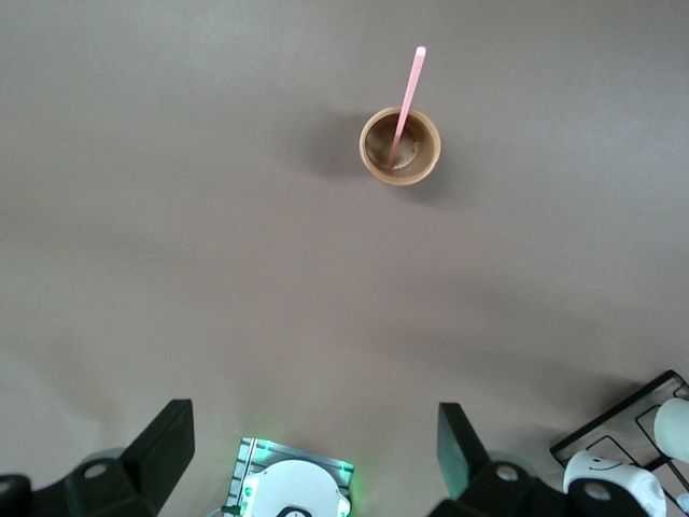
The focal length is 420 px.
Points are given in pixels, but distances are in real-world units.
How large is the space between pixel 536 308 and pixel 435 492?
36.6cm

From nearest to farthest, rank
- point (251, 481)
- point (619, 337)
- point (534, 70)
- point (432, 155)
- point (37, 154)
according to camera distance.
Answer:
point (432, 155), point (534, 70), point (37, 154), point (619, 337), point (251, 481)

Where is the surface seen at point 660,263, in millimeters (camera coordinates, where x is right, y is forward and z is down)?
(440, 579, 4)

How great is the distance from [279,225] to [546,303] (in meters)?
0.402

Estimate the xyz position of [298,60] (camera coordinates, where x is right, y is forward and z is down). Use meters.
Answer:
(-0.061, 0.525, -0.252)

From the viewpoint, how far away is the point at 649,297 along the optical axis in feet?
1.951

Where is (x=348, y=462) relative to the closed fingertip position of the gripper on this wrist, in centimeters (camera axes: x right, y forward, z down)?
(1.2, 53.7, 28.2)

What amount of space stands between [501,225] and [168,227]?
47.0cm

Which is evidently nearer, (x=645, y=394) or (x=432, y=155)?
(x=432, y=155)

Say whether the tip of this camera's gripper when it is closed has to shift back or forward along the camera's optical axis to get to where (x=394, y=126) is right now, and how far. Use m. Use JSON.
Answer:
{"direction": "forward", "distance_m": 0.315}

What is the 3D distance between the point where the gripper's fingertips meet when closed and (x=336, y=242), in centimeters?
43.7

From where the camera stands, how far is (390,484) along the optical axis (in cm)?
70.9

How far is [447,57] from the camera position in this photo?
51.6 centimetres

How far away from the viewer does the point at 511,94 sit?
1.724ft

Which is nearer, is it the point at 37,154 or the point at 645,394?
the point at 37,154

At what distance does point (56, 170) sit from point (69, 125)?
0.068 meters

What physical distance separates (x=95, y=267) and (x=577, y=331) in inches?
28.56

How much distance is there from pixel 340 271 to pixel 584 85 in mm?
397

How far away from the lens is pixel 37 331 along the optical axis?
2.147 feet

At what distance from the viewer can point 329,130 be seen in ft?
1.799

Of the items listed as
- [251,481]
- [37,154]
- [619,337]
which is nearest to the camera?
[37,154]

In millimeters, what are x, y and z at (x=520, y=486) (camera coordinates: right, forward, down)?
(42, 99, 54)

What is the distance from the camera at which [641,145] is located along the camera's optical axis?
0.536m

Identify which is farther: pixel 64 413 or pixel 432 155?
pixel 64 413

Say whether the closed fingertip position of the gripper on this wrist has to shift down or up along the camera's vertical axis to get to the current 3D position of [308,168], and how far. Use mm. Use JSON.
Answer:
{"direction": "up", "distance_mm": 184}

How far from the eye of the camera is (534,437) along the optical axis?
67.1cm

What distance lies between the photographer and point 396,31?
0.511m
